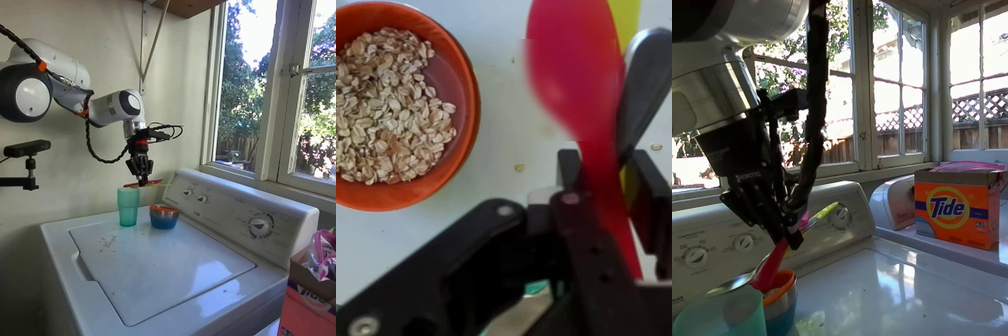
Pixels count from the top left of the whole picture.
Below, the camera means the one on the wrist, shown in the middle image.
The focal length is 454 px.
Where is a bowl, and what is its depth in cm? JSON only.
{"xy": [377, 104], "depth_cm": 29.5}
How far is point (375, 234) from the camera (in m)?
0.34
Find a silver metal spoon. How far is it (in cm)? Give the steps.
Location: (653, 74)
Edge pixels: (617, 134), (669, 30)
Apparent span = √((669 − 617)² + (134 − 30)²) = 116 px
True span ≈ 4.1 cm
Depth = focal length × true span ÷ apparent span = 454 × 4.1 ÷ 116 = 16.0 cm
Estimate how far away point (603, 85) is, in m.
0.16
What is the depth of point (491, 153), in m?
0.34
